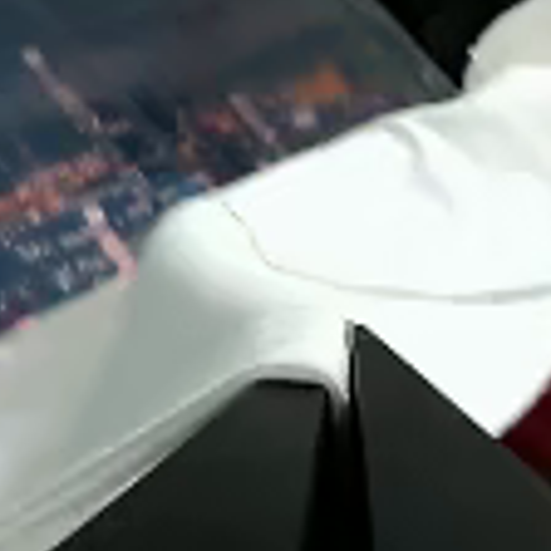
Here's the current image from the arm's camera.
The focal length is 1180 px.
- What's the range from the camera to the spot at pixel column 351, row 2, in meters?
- about 1.275 meters
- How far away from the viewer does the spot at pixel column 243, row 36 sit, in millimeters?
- about 1106 millimeters
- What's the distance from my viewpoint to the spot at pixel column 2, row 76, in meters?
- about 0.883 meters
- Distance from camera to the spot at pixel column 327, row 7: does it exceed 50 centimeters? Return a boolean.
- true
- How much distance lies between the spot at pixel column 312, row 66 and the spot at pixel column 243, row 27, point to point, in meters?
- about 0.080 meters
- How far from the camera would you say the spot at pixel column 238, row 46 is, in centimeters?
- about 109.4 centimeters
